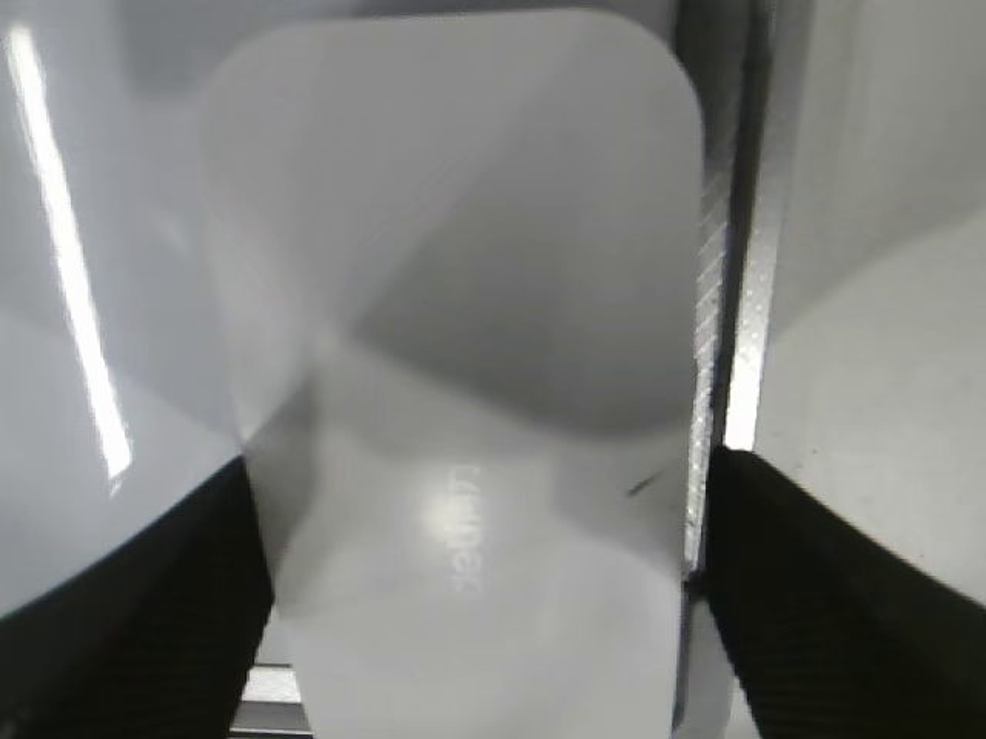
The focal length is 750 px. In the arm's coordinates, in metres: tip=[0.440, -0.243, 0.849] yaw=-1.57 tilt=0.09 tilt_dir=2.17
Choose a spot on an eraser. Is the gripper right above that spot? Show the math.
Eraser: pixel (462, 385)
Spot straight below the gripper: (489, 499)
Gap right in the image ≈ -0.003 m
Gap up in the image ≈ 0.026 m
Image right, in the arm's axes = (cos(yaw), sin(yaw)) = (cos(-1.57), sin(-1.57)) = (0.001, -1.000)
Image up, in the arm's axes = (-sin(yaw), cos(yaw)) = (1.000, 0.001)
Move = gap right × image right + gap up × image up = -0.003 × (0.001, -1.000) + 0.026 × (1.000, 0.001) = (0.026, 0.003) m
Goal = tip + move = (0.440, -0.243) + (0.026, 0.003) = (0.466, -0.240) m
Length of the move = √(0.026² + 0.003²) = 0.026 m
Lined up (within 0.02 m)? 0.026 ≥ 0.02, so no
